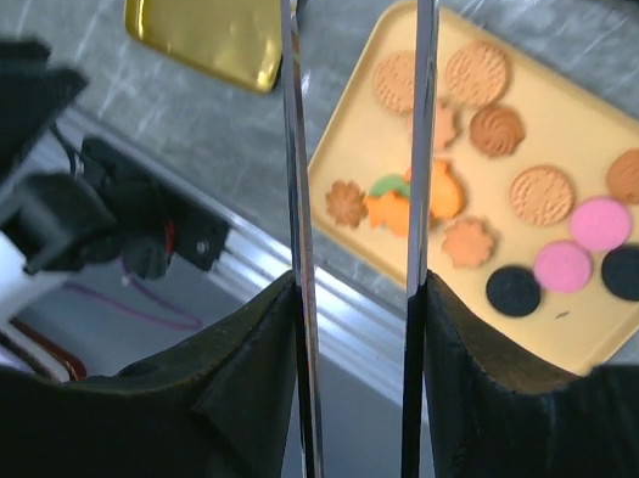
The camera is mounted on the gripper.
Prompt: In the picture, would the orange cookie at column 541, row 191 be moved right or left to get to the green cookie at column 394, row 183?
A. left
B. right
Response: A. left

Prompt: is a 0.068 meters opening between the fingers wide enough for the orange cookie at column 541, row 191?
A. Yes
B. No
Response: A. Yes

